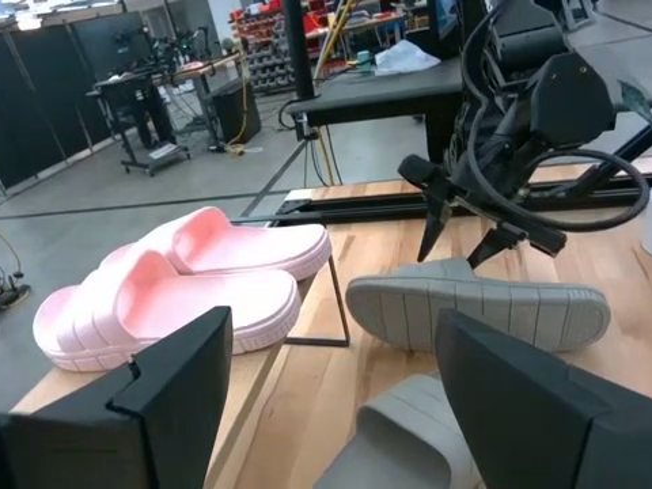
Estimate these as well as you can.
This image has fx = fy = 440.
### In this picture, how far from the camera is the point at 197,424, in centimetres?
7.8 centimetres.

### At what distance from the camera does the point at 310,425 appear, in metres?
0.470 metres.

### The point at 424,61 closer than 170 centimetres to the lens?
Yes.

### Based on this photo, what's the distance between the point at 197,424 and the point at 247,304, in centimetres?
28.1 centimetres.

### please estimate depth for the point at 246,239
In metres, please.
0.465 metres.

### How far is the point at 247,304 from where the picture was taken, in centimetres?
35.5 centimetres.

